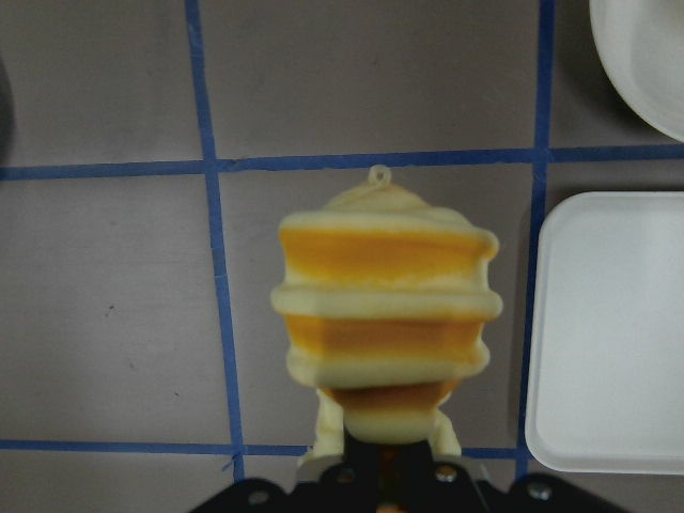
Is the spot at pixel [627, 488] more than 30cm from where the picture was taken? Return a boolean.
True
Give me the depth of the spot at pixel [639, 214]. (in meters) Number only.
0.352
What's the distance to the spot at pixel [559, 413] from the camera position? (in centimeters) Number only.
39.4
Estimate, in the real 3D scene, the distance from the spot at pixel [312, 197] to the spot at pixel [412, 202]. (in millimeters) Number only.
247
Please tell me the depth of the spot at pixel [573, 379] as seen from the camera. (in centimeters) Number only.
38.6
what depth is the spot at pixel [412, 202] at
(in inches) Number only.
5.0
